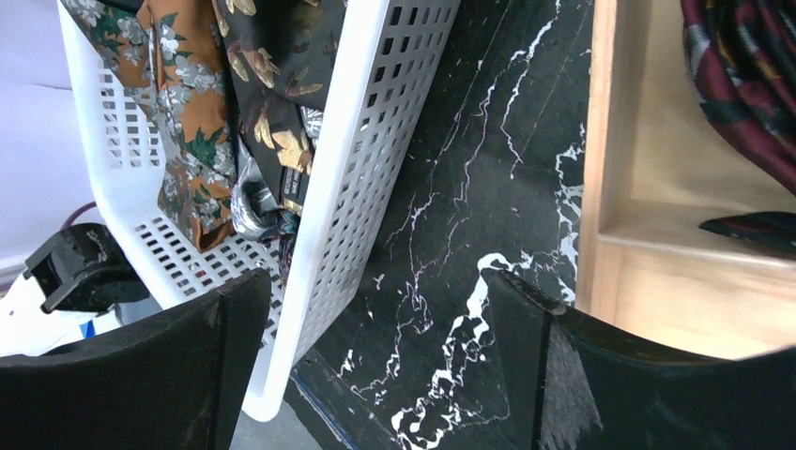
Question: Tell me whether the fabric at <170, 93> or the wooden tray at <686, 286> is closer to the end effector's fingertips.
Answer: wooden tray

Question: The white basket at <167, 257> within 200 millimetres of the fingers' ends? Reply YES or NO.
Answer: NO.

